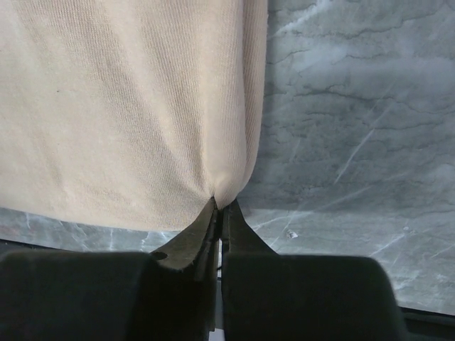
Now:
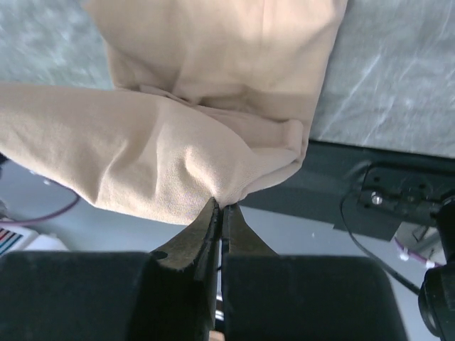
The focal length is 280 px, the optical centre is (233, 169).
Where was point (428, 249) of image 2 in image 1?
out of view
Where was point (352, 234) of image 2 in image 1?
out of view
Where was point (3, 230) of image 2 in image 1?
out of view
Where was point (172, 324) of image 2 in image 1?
on the gripper
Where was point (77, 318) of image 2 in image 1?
on the gripper
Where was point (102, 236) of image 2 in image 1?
hidden
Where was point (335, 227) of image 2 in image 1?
out of view
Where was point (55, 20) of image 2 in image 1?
out of view
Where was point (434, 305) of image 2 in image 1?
moved
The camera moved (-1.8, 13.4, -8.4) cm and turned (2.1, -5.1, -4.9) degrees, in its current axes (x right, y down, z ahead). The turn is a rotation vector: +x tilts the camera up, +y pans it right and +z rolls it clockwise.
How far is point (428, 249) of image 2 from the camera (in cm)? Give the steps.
In image 1: out of view, so can't triangulate
Estimated depth ≈ 32.2 cm
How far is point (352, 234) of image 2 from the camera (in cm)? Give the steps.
In image 1: out of view, so can't triangulate
Estimated depth ≈ 35.0 cm
